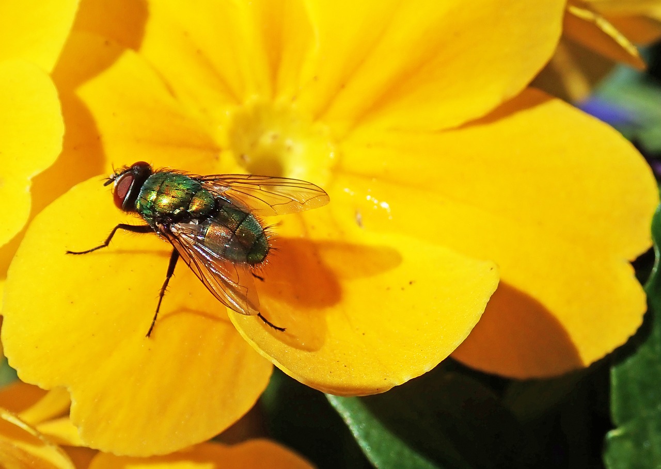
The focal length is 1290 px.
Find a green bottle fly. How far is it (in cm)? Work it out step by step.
Location: (210, 224)
Edges: (115, 200), (325, 203)
Size in the image = √((325 - 115)² + (203 - 200)²) = 210 px
Actual size ≈ 1.0 cm
Distance = focal length × actual size / size in the image = 1290 × 1.0 / 210 = 6.1 cm
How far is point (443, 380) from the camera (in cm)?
6.5
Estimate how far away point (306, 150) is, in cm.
7.1
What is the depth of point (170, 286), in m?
0.06
